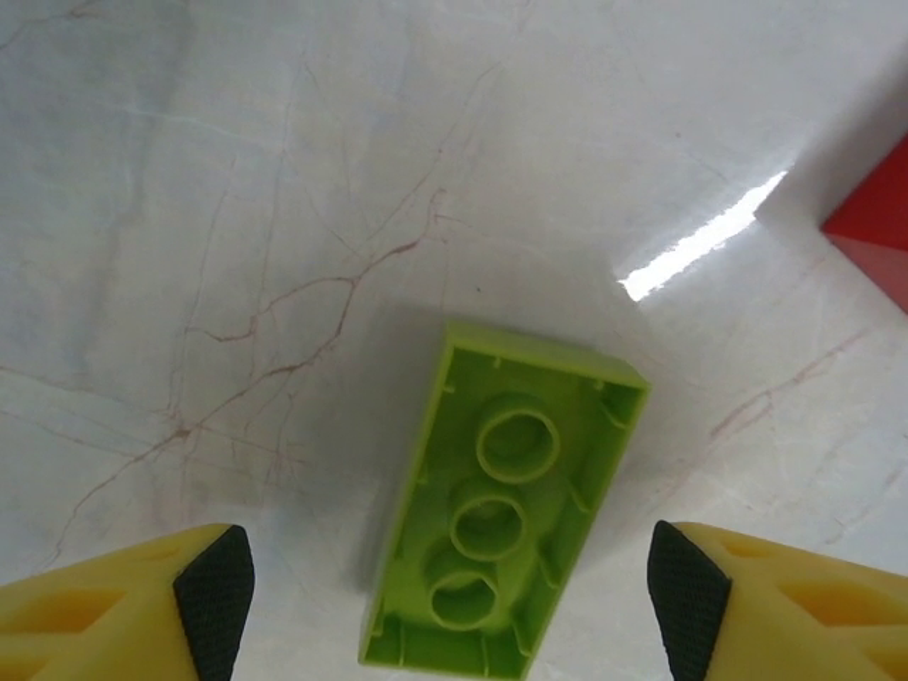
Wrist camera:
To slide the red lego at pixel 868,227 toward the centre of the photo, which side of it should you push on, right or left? Right.
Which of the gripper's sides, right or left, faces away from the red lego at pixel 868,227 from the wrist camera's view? Left.
